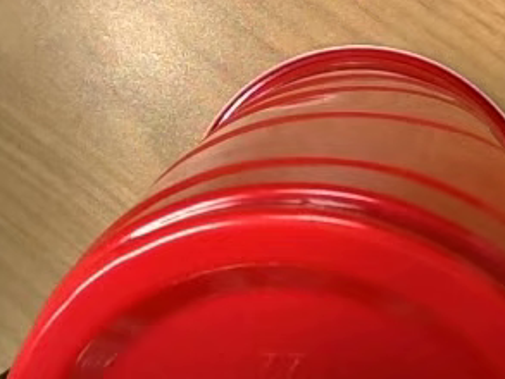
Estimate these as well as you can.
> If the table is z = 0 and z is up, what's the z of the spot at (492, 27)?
0.0 cm
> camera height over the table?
17.2 cm
